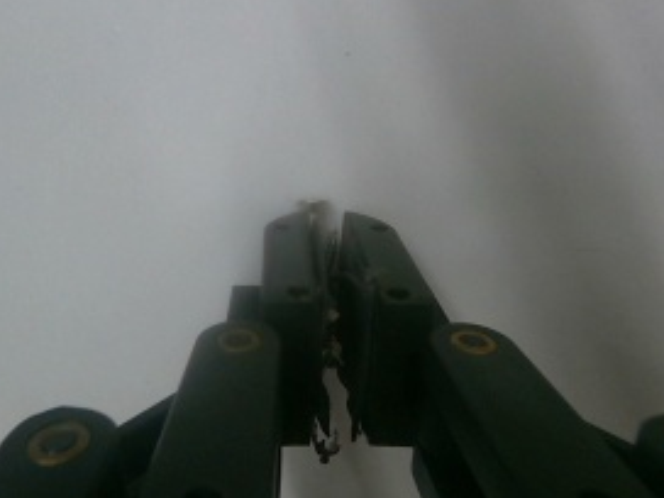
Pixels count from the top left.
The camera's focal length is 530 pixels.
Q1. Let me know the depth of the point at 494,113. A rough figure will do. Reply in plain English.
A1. The distance from the camera to the point at 494,113 is 12 cm.

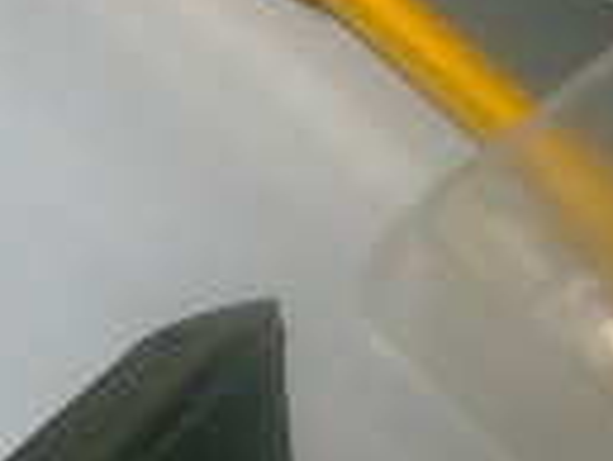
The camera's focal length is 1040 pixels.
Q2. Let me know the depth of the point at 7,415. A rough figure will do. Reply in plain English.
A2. The distance from the camera to the point at 7,415 is 24 cm.

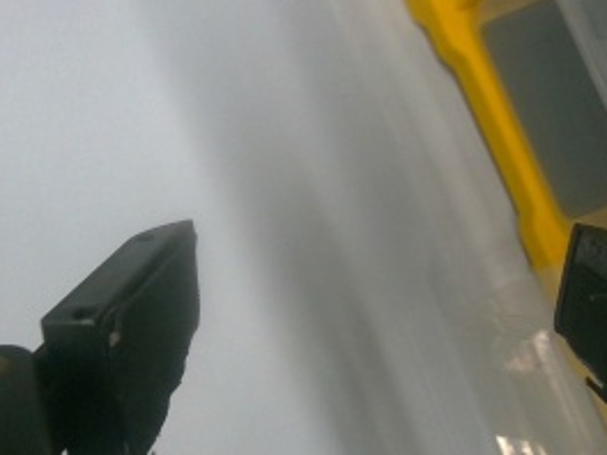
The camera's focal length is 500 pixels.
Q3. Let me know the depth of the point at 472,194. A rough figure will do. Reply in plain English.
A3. The distance from the camera to the point at 472,194 is 24 cm.

